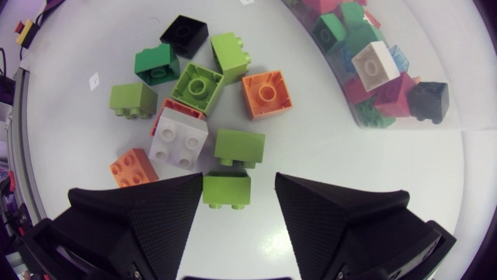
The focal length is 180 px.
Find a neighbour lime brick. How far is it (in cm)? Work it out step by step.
Position in the image: (238, 148)
Endpoints: (215, 144), (263, 150)
Size in pixels = √((263 − 215)² + (150 − 144)²) = 48 px
True size ≈ 3.1 cm
Depth = focal length × true size / size in pixels = 180 × 3.1 / 48 = 11.6 cm
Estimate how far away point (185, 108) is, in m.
0.12
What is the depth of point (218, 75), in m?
0.13
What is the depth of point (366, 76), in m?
0.11
